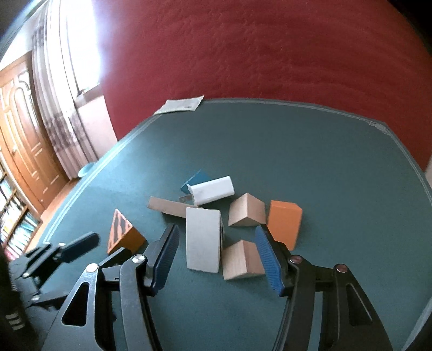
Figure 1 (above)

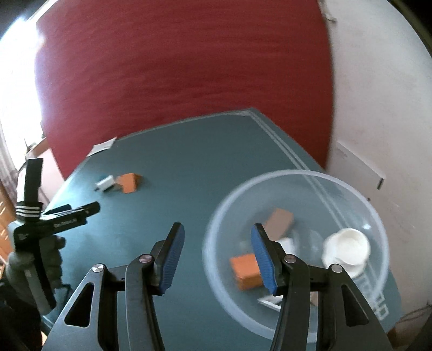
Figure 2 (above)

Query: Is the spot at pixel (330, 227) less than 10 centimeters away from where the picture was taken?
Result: no
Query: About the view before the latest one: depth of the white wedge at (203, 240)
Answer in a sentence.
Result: The camera depth at the white wedge at (203, 240) is 14.0 centimeters.
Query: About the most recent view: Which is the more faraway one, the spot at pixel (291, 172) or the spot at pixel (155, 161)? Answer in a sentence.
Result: Depth comparison of the spot at pixel (291, 172) and the spot at pixel (155, 161): the farther is the spot at pixel (155, 161).
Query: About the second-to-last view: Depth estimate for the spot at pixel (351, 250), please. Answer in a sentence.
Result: The camera depth at the spot at pixel (351, 250) is 13.2 centimeters.
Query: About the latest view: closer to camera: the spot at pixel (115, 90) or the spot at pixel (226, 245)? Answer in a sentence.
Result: Between the spot at pixel (115, 90) and the spot at pixel (226, 245), the one more in the foreground is the spot at pixel (226, 245).
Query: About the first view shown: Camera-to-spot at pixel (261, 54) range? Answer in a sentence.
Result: The z-distance from the camera to the spot at pixel (261, 54) is 40.8 centimeters.
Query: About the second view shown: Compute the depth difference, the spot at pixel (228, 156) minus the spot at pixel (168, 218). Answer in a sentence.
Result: Subtracting the depth of the spot at pixel (168, 218) from that of the spot at pixel (228, 156) gives 12.6 centimeters.
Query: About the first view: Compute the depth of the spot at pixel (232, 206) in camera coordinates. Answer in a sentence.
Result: From where the picture was taken, the spot at pixel (232, 206) is about 19.6 centimeters away.
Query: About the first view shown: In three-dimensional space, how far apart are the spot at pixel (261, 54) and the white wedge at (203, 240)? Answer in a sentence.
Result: The straight-line distance between the spot at pixel (261, 54) and the white wedge at (203, 240) is 55.3 centimeters.
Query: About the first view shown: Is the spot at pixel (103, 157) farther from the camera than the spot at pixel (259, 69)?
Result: no
